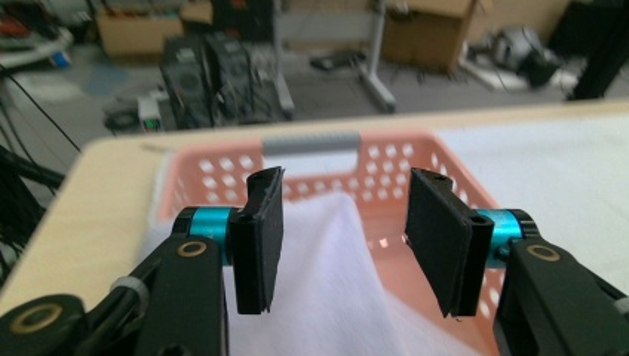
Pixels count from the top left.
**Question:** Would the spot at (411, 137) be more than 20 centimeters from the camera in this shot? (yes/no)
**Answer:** yes

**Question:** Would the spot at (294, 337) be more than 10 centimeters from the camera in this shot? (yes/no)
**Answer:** yes

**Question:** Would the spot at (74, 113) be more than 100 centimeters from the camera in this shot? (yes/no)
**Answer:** yes

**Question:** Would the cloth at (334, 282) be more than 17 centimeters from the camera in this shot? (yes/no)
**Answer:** yes

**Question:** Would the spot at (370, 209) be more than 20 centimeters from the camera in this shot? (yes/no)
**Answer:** yes

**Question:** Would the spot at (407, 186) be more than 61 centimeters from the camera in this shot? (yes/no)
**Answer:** no

